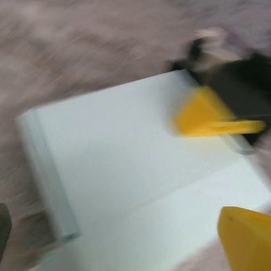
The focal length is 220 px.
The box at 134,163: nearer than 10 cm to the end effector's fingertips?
yes
